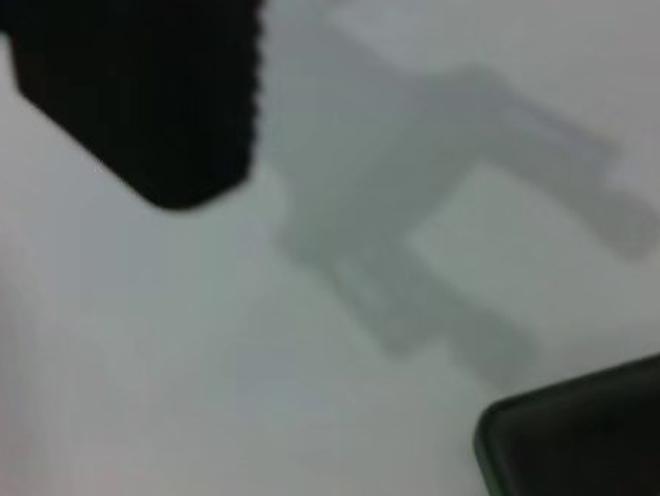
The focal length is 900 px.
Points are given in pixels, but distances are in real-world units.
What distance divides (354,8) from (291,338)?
122 millimetres

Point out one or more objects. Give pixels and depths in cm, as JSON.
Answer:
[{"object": "case", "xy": [556, 448], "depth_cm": 23.2}]

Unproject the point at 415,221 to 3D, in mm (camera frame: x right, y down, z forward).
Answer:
(26, -8, 276)

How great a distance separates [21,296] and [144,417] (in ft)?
0.17

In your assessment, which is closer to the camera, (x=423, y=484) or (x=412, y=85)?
(x=423, y=484)

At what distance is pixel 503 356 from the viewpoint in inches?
10.07

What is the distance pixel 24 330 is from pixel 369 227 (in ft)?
0.34

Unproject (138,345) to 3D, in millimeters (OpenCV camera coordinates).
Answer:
(-55, 28, 258)

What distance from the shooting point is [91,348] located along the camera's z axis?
0.845 ft

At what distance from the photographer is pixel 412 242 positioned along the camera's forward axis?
0.27 m

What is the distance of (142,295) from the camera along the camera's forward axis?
0.27 m

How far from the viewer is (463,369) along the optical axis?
0.25m

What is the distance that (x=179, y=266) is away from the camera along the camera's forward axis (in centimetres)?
26.9

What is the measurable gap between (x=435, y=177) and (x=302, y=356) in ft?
0.24

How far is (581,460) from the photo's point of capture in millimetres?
231

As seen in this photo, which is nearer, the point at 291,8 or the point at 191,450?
the point at 191,450

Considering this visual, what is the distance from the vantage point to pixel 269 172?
0.28 metres
